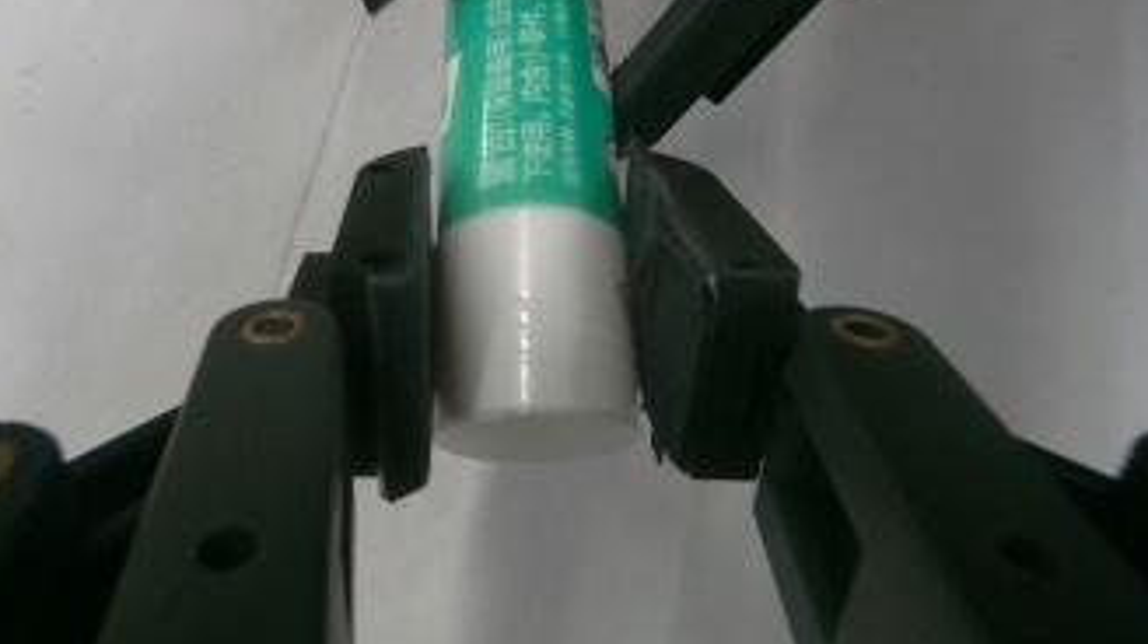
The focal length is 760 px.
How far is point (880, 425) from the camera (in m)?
0.06
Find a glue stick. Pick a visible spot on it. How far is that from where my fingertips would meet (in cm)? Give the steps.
Where the fingertips would meet: at (509, 254), depth ≈ 10.8 cm
Glue stick: at (530, 253), depth ≈ 8.5 cm
Ahead = object depth - fingertip depth = 8.5 - 10.8 = -2.3 cm
Right of the fingertips ≈ 0.1 cm
Down from the fingertips ≈ 0.1 cm
Total distance = √(ahead² + right² + down²) = √((-2.3)² + 0.1² + 0.1²) = 2.3 cm
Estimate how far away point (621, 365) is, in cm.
8.6
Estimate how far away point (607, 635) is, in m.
0.14
